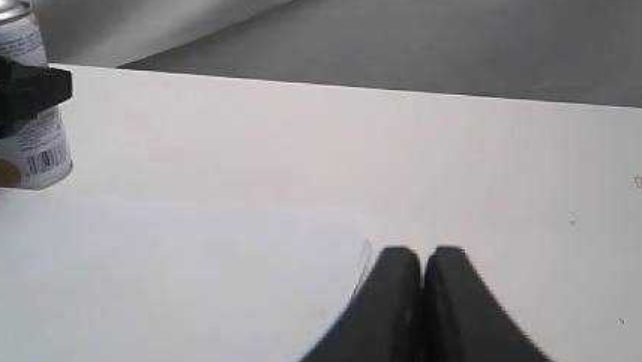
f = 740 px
Looking at the image, how far left or right of the fingertips is the paper at pixel x=128, y=326? Report lengths in metres. Reply in plain English.

It's 0.156 meters to the left.

Question for the scene: gripper goes 0.55 meters ahead in its facing direction — is the paper at pixel x=128, y=326 still beyond it?

no

